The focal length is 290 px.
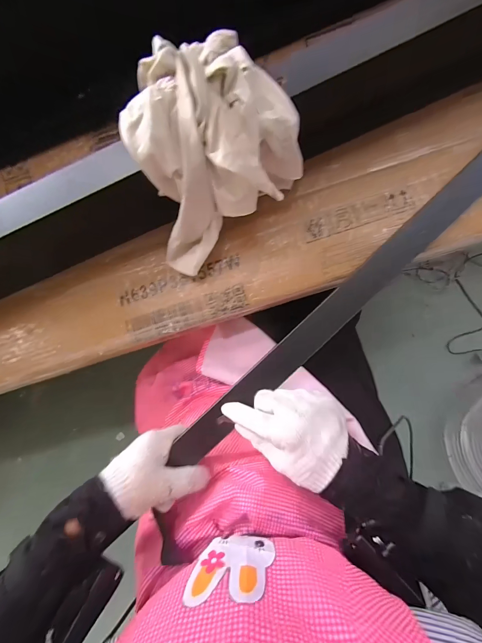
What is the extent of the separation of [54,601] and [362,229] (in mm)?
487

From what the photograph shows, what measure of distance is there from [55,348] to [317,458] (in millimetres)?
359

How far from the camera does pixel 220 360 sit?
0.442 meters

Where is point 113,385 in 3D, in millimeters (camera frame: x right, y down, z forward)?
(-577, 292, 1325)

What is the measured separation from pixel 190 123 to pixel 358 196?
0.759ft

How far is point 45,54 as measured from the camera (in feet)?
1.497

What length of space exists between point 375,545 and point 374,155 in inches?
17.11

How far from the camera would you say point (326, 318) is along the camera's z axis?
44.7 centimetres

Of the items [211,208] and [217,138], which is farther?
[211,208]

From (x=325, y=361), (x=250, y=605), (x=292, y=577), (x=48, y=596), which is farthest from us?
(x=325, y=361)

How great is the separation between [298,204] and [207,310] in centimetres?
17.9

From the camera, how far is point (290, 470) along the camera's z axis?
28.4cm

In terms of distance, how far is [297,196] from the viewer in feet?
1.235

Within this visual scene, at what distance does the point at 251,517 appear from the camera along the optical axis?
0.299 m

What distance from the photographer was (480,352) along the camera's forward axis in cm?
115.1

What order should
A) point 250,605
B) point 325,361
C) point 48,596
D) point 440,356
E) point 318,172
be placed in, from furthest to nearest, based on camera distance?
point 440,356 → point 325,361 → point 318,172 → point 48,596 → point 250,605

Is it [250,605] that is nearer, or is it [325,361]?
[250,605]

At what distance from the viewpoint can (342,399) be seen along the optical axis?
0.421 metres

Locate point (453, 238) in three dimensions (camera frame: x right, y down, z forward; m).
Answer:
(0.260, -0.101, 0.359)

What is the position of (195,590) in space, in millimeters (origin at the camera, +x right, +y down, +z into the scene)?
(-32, 187, 204)

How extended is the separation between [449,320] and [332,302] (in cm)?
95.6

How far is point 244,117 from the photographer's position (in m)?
0.245

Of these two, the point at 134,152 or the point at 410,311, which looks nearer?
the point at 134,152
